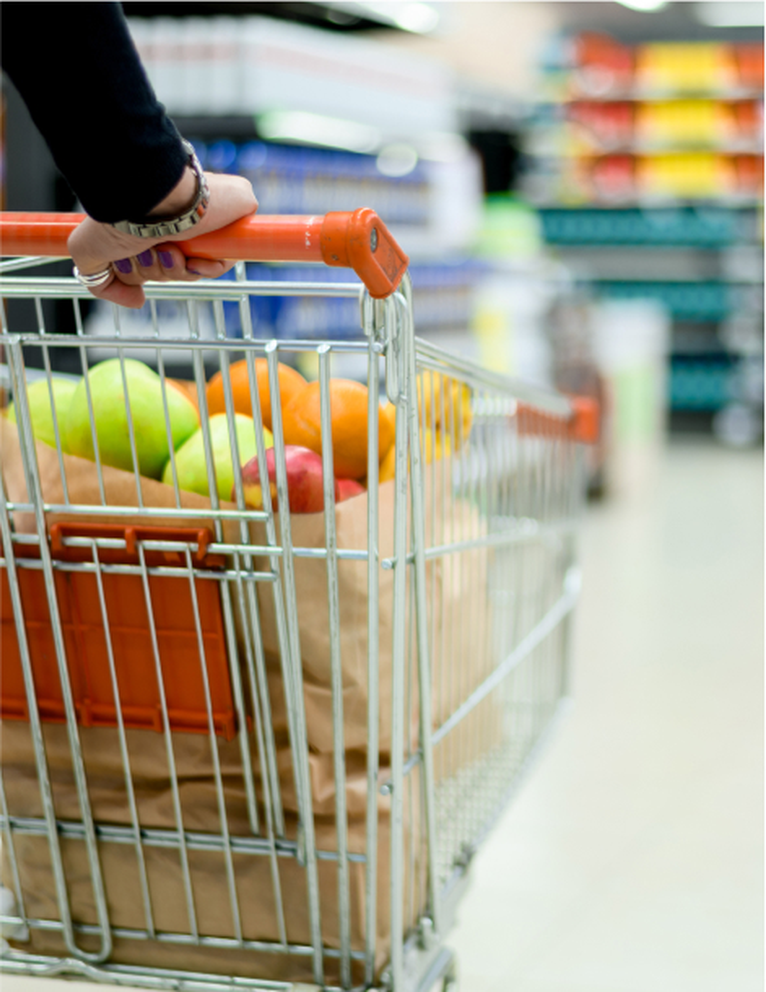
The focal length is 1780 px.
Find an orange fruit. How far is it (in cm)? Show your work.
Pixel: (340, 425)
Edges: (290, 402), (387, 451)
Apparent size = √((387 − 290)² + (451 − 402)²) = 109 px
True size ≈ 7.3 cm
Depth = focal length × true size / apparent size = 1780 × 7.3 / 109 = 119.2 cm
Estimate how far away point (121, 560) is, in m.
1.160
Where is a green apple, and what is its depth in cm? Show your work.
Pixel: (139, 415)
Edges: (70, 405), (195, 430)
Apparent size = √((195 − 70)² + (430 − 405)²) = 127 px
True size ≈ 8.5 cm
Depth = focal length × true size / apparent size = 1780 × 8.5 / 127 = 119.1 cm
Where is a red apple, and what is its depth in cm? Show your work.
Pixel: (296, 480)
Edges: (243, 482), (321, 480)
Apparent size = √((321 − 243)² + (482 − 480)²) = 78 px
True size ≈ 5.0 cm
Depth = focal length × true size / apparent size = 1780 × 5.0 / 78 = 114.1 cm
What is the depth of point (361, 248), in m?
1.017
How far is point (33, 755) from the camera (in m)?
1.207
